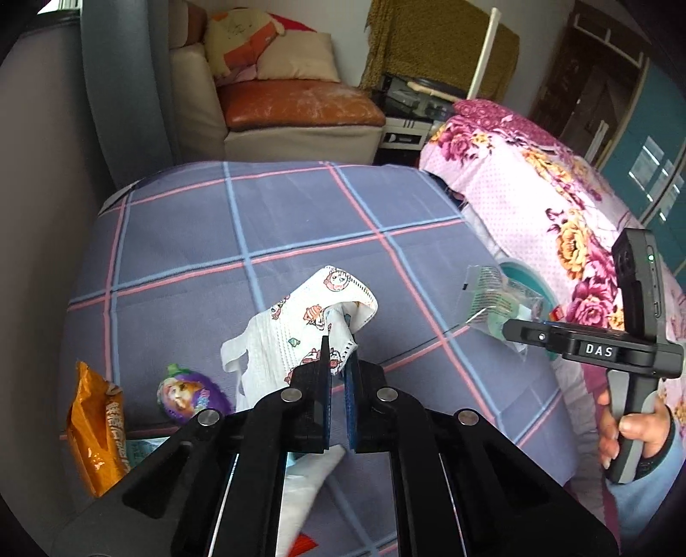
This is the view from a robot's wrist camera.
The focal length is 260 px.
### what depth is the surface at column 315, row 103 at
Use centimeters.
83.2 centimeters.

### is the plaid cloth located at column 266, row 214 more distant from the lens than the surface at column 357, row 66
No.

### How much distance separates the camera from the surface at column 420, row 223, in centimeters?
Somewhere near 36.3 centimeters.

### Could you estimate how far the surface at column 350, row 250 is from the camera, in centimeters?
I'd estimate 30.8 centimeters.

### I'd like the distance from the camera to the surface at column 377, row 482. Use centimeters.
About 16.9 centimeters.

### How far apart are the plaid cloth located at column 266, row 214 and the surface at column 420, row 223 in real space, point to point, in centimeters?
Around 21.5 centimeters, point to point.

